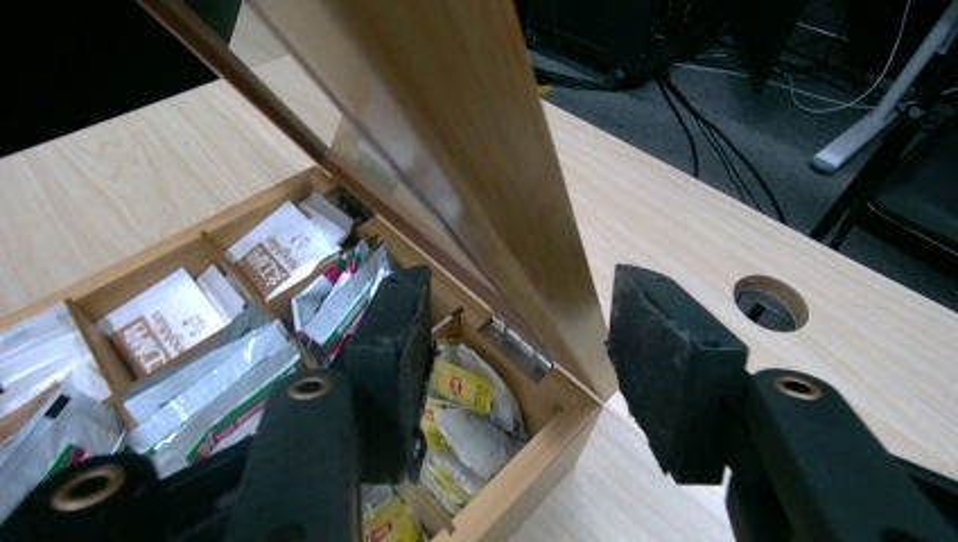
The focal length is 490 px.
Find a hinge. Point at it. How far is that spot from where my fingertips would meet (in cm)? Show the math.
Where the fingertips would meet: at (516, 299), depth ≈ 11.2 cm
Hinge: at (504, 335), depth ≈ 23.4 cm
Ahead = object depth - fingertip depth = 23.4 - 11.2 = 12.2 cm
Right of the fingertips ≈ 0.4 cm
Down from the fingertips ≈ 2.4 cm
Straight-line distance = sqrt(ahead^2 + right^2 + down^2) = sqrt(12.2^2 + 0.4^2 + 2.4^2) = 12.4 cm
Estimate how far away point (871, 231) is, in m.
0.773
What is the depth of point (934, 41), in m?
1.359
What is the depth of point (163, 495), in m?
0.059
